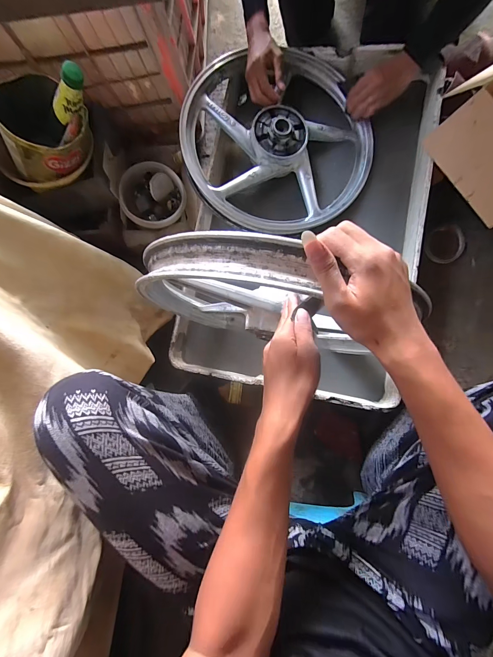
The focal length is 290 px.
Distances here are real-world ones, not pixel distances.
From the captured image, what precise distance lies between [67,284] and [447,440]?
60.8cm

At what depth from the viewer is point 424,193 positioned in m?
0.600

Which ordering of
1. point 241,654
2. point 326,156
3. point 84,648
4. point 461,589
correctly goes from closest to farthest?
point 241,654 < point 461,589 < point 84,648 < point 326,156

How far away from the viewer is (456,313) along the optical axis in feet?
2.111

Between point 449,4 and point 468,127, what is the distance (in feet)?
0.826

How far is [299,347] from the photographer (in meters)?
0.327

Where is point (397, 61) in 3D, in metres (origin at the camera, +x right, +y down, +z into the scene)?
(0.304, -0.540, 0.595)

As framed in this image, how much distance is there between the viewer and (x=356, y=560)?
389 mm

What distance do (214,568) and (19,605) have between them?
22.8 centimetres

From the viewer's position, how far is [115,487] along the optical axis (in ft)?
1.033

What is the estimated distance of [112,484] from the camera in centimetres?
31.3

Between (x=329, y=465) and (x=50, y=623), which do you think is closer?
(x=50, y=623)

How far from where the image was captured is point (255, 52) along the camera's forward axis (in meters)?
0.624

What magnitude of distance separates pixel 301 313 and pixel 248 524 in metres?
0.232

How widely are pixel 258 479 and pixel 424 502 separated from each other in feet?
0.669

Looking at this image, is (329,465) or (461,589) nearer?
(461,589)

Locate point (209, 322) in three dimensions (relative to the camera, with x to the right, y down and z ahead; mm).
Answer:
(-83, -14, 665)

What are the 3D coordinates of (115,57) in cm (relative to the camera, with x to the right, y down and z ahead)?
(-26.9, -55.5, 60.3)

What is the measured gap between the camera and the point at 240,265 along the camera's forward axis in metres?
0.310

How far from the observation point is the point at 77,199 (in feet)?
2.167

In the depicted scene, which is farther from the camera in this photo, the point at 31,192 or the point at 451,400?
the point at 31,192

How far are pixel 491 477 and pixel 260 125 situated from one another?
0.729 meters

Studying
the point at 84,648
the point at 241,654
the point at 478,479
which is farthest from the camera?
the point at 84,648
